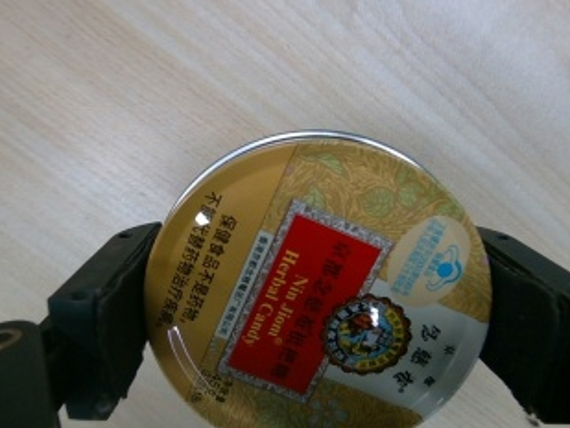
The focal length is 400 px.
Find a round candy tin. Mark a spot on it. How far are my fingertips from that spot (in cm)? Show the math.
Where the fingertips would meet: at (302, 244), depth ≈ 11.2 cm
Round candy tin: at (318, 288), depth ≈ 6.9 cm
Forward = object depth − fingertip depth = 6.9 − 11.2 = -4.3 cm
Right of the fingertips ≈ -0.1 cm
Down from the fingertips ≈ 0.5 cm
Total distance = √(forward² + right² + down²) = √((-4.3)² + (-0.1)² + 0.5²) = 4.3 cm
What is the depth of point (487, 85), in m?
0.121
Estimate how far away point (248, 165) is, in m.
0.066
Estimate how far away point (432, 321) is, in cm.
7.0
